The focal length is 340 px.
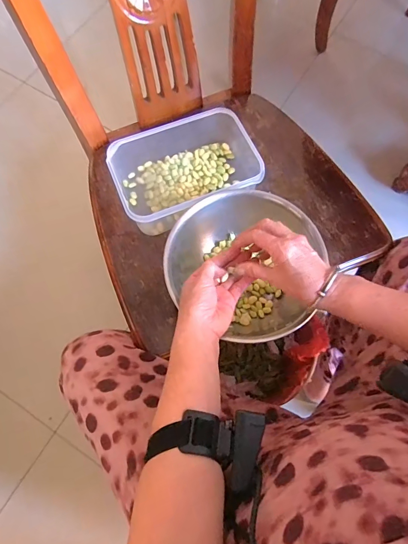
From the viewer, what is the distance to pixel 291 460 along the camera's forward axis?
30.9 cm

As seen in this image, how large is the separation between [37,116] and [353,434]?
1280 millimetres

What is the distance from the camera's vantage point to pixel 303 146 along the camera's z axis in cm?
60.1

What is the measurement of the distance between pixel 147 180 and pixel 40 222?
29.29 inches

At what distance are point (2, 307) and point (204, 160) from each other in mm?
838

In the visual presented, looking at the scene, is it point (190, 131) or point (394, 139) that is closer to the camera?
point (190, 131)

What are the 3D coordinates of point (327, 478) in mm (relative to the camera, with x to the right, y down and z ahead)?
(100, 168, 275)

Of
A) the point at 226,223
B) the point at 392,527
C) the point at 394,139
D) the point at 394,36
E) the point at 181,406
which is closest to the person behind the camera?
the point at 392,527

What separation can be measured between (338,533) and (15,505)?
973mm

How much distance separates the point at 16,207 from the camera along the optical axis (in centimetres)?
111.9

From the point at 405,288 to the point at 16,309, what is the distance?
3.486 feet

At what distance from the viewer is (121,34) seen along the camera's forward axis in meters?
0.503

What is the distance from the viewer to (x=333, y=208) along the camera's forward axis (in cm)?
55.8

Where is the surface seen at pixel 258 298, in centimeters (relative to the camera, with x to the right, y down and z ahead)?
(8.0, 3.9, 49.8)

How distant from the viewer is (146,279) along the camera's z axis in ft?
1.722

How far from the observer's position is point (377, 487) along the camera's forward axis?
24.3 centimetres

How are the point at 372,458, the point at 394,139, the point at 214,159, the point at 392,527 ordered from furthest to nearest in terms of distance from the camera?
the point at 394,139 > the point at 214,159 > the point at 372,458 > the point at 392,527

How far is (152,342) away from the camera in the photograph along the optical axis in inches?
18.97

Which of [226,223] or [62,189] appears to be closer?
[226,223]

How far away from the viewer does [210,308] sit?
0.376 meters

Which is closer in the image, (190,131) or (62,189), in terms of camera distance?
(190,131)

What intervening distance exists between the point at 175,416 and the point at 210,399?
4.1 centimetres

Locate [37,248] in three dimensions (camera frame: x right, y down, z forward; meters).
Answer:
(-0.560, -0.078, 1.135)
